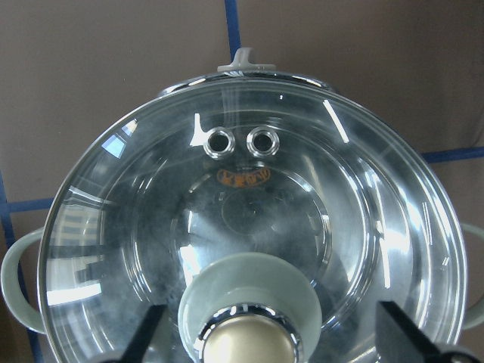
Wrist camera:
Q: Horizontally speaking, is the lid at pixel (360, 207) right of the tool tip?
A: yep
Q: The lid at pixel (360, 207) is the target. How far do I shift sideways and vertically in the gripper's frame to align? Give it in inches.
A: 2.5 in to the right, then 1.4 in up
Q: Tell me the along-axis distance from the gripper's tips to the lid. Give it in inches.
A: 2.8 in
